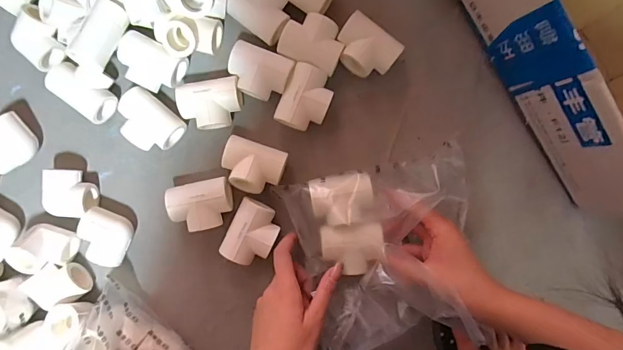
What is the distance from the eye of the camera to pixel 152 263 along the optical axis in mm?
439

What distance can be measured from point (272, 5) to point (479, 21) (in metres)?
0.21

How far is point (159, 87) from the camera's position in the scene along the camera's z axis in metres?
0.42

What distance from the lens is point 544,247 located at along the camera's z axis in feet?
1.46

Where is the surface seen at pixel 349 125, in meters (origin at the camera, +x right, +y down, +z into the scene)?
(0.041, -0.054, 0.437)

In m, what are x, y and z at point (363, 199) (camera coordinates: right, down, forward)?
(0.051, 0.024, 0.395)

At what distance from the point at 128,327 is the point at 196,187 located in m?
0.16

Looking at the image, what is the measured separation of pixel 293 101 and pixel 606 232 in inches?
14.18

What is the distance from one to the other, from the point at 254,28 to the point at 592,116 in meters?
0.32

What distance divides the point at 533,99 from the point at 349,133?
0.18 m

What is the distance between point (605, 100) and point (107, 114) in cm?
47.0

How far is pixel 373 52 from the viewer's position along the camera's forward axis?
0.40 m

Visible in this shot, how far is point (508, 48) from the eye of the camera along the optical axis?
15.50 inches

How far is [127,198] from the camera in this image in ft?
1.44

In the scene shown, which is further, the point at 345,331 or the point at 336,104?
the point at 336,104

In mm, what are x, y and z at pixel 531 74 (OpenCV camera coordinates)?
(207, -94, 380)

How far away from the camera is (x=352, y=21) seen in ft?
1.33

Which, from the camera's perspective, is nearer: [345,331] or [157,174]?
[345,331]

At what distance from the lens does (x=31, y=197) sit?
0.44 metres

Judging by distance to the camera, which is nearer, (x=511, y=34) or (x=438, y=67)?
(x=511, y=34)

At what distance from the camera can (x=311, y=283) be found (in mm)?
418
